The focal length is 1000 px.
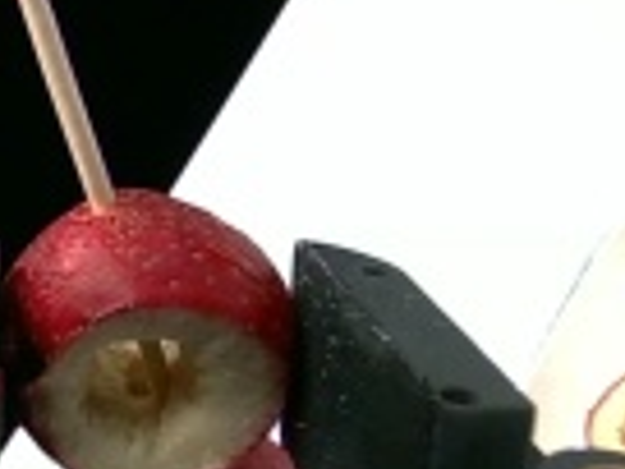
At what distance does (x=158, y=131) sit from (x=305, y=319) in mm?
1324

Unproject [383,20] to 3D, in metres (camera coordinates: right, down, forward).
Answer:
(0.030, -0.099, 0.490)

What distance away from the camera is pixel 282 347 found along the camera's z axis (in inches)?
3.84

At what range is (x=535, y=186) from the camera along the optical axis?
13.20 inches

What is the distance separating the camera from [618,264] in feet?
0.879

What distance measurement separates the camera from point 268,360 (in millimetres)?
96

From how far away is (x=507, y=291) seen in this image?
1.034 ft

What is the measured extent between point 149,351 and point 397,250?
279 millimetres

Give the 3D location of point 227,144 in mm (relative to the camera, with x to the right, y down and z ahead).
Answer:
(-48, -49, 552)

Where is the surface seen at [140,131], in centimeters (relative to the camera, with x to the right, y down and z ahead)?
(-23.9, -14.4, 138.3)

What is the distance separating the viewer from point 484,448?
77mm

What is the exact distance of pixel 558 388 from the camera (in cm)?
26.1

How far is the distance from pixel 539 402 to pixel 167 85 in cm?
120.3

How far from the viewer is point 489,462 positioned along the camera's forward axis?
0.253 feet

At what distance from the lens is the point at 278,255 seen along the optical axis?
0.433 meters

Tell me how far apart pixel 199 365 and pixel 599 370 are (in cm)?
18.8
